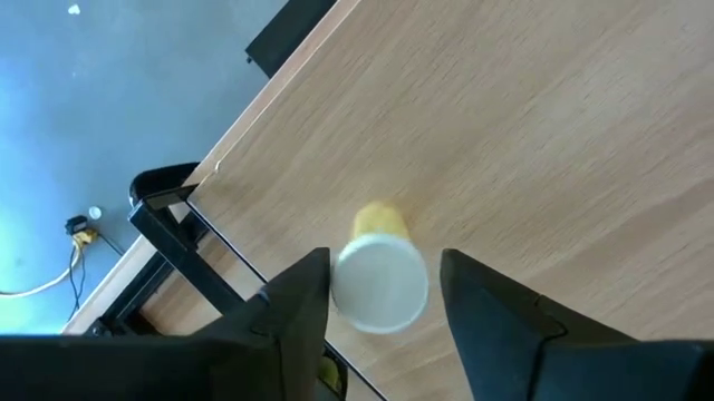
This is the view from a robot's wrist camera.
What's the fingertip-to-target distance if the target is the white cap located at [380, 277], in millimeters? Answer: Something like 14mm.
